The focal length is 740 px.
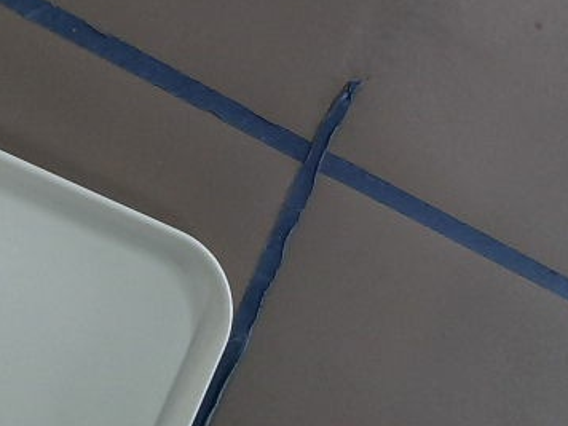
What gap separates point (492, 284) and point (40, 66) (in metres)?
0.220

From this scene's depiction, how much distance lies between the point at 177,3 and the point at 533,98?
0.175 metres

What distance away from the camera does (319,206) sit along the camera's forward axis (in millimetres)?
320

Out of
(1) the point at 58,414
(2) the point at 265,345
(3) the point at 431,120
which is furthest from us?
(3) the point at 431,120

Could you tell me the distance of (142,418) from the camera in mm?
291

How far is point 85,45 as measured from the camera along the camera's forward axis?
28.9cm

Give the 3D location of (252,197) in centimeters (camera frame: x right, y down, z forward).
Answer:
(-1.3, -0.7, 31.0)

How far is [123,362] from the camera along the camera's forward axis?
28.9cm

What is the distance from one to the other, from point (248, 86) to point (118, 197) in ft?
0.230

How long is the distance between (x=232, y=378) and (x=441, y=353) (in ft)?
0.325

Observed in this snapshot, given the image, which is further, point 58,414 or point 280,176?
point 280,176

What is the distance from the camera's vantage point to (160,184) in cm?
29.7

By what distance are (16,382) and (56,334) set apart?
0.022 m

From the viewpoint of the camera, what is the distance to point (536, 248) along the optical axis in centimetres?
35.7

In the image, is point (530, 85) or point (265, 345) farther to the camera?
point (530, 85)

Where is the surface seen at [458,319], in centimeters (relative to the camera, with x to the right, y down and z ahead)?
(8.1, 5.0, 34.2)

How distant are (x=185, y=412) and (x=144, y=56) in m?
0.141

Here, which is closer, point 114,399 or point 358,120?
point 114,399

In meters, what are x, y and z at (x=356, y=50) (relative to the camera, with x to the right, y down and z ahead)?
(0.032, -0.072, 0.326)

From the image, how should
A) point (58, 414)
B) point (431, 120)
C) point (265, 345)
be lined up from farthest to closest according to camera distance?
1. point (431, 120)
2. point (265, 345)
3. point (58, 414)

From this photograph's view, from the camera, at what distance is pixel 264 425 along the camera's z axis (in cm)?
31.1

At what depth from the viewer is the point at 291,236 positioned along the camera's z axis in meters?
0.316

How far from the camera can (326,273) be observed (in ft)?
1.052
